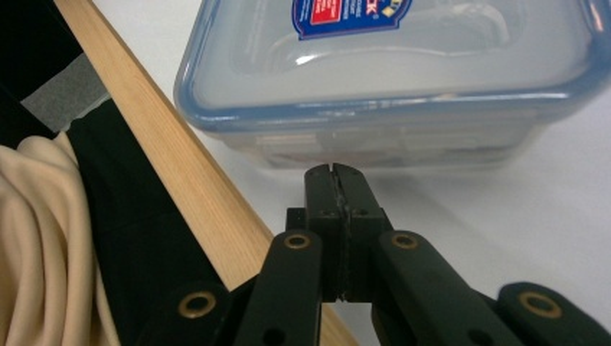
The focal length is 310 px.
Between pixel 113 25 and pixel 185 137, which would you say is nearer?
pixel 185 137

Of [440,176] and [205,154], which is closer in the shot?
[440,176]

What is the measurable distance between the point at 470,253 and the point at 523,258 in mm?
18

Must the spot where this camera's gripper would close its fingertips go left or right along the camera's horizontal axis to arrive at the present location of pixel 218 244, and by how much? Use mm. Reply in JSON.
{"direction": "left", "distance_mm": 51}

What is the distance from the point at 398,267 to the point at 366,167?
7.8 centimetres

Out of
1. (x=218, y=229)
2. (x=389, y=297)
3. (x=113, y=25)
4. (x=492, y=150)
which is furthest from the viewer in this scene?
(x=113, y=25)

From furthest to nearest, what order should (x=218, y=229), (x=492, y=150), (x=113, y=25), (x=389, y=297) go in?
(x=113, y=25) > (x=218, y=229) > (x=492, y=150) > (x=389, y=297)

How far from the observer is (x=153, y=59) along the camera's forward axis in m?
0.204

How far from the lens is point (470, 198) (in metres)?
0.127

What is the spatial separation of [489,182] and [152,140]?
181mm

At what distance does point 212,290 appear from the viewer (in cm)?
5.6

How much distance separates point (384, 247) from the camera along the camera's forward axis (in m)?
0.066

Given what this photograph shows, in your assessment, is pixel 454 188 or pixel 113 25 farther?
pixel 113 25

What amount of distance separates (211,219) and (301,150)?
67 millimetres

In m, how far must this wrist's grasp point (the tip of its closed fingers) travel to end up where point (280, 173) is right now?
0.046

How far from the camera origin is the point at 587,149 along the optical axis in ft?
0.403

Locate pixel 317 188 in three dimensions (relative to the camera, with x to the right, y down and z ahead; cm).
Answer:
(0.4, 0.4, 8.9)

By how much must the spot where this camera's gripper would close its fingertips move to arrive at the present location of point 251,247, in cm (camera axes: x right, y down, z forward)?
(-3.4, 2.8, 3.3)

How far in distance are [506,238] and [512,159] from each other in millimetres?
34

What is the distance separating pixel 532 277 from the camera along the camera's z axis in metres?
0.111

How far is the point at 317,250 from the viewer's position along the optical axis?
0.066 m

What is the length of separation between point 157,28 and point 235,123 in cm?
16.8

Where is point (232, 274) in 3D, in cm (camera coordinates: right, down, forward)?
(-3.3, 4.6, 14.3)

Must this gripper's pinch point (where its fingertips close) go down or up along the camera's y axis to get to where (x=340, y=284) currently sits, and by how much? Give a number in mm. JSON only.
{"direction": "down", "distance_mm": 21}

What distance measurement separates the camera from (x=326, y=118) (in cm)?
8.8

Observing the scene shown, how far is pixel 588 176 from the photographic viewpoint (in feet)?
0.391

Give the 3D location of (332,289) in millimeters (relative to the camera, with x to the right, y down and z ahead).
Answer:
(7, 28, 76)
